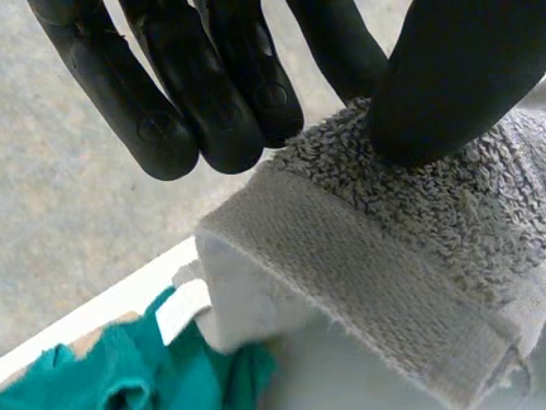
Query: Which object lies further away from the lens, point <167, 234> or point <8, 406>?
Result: point <167, 234>
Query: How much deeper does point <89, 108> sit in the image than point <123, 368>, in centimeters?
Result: approximately 26.2 centimetres
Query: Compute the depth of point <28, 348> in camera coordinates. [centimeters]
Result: approximately 61.7 centimetres
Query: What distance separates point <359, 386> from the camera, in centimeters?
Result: approximately 32.0 centimetres
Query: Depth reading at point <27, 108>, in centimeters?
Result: approximately 56.5 centimetres
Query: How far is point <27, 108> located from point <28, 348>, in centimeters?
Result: approximately 28.9 centimetres
